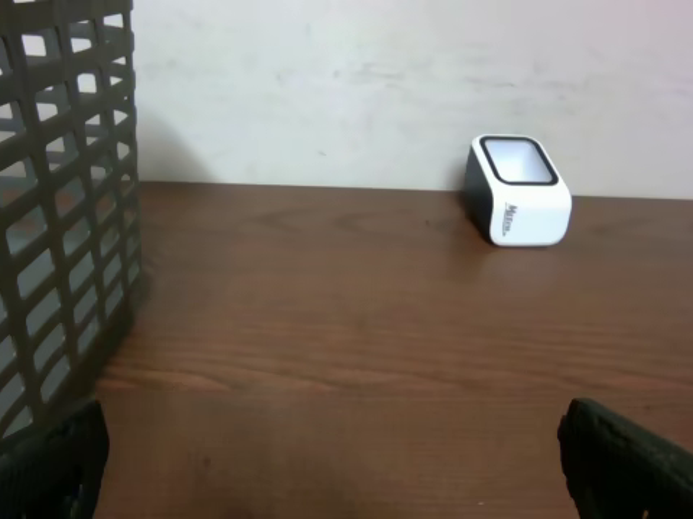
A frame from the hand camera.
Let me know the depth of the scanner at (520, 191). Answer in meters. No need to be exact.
0.48 meters.
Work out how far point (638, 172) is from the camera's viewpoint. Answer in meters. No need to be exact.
0.64 meters.
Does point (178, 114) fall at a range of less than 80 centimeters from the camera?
Yes.
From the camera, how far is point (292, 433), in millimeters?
289 millimeters.
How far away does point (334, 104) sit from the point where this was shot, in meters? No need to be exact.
0.56 meters.
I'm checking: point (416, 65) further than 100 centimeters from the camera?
No.
